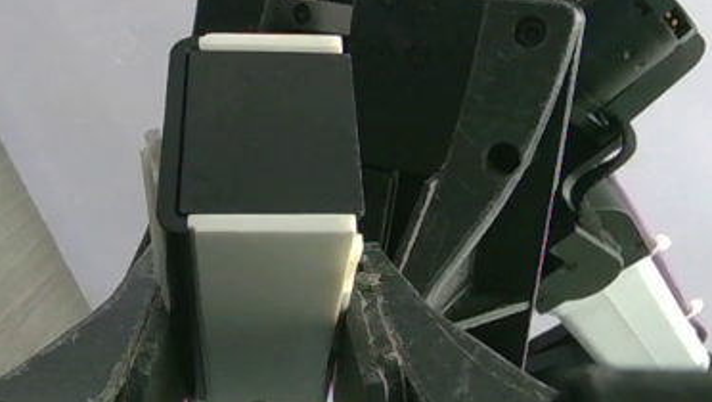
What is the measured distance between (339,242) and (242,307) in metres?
0.017

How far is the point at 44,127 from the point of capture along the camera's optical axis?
811 millimetres

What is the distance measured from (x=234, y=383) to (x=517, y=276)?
0.383 feet

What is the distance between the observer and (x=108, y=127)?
0.815m

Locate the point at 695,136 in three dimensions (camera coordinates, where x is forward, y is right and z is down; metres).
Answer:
(0.849, 0.336, -0.065)

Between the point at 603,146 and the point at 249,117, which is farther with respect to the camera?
the point at 603,146

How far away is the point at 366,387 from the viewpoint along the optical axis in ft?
0.284

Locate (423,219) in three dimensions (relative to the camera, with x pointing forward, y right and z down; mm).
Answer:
(190, 15, 4)

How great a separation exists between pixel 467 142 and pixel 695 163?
72.8 centimetres

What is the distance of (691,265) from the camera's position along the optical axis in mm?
878

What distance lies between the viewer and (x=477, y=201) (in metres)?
0.191

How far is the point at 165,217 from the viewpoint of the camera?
0.293 ft

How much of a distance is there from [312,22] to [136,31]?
2.002ft

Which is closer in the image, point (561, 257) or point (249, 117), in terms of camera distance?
point (249, 117)

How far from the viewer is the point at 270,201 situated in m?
0.091

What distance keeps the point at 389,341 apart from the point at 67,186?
790 millimetres

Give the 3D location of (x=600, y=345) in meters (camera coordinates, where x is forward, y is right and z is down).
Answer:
(0.450, 0.126, 0.075)

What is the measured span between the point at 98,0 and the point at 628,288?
59.0cm

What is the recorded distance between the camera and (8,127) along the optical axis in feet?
2.642

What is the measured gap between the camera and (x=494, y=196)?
0.629 feet
